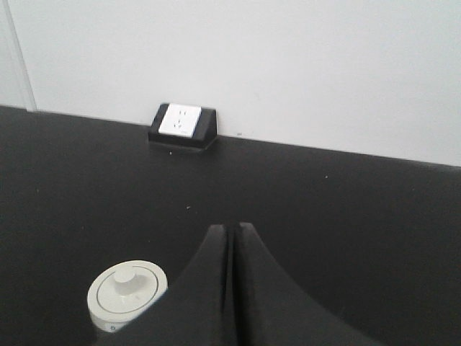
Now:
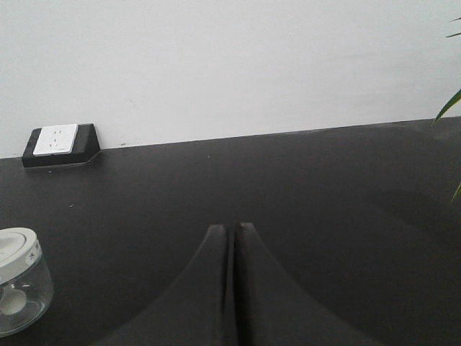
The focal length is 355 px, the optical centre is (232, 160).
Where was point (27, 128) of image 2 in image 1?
[156, 99]
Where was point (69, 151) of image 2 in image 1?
[190, 135]
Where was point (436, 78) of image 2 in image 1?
out of view
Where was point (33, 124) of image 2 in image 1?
[162, 96]
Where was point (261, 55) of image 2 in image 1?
[415, 73]
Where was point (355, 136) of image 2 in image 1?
out of view
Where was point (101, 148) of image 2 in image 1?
[218, 134]
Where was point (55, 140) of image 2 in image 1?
[179, 120]
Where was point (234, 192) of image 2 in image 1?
[350, 239]
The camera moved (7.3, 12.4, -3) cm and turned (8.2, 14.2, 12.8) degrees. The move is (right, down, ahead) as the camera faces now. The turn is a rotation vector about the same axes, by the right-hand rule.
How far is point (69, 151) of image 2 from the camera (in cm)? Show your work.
Same point in image 1: (190, 135)
Lens distortion: small
Corrected for the turn = (190, 135) rotated by (-8.2, -14.2, -12.8) degrees = (97, 207)
Shift in y = 207 - 151 = 56 px
Pixels from centre = 207 - 160 = 47 px
Depth = (focal length × move down - pixels from centre × move ahead) / shift = (355 × 12.4 - 47 × (-3)) / 56 = (4402 - (-141)) / 56 = 4543 / 56 = 81.1 cm
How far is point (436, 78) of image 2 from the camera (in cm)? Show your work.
Same point in image 1: out of view, so can't triangulate
Depth ≈ 86.1 cm
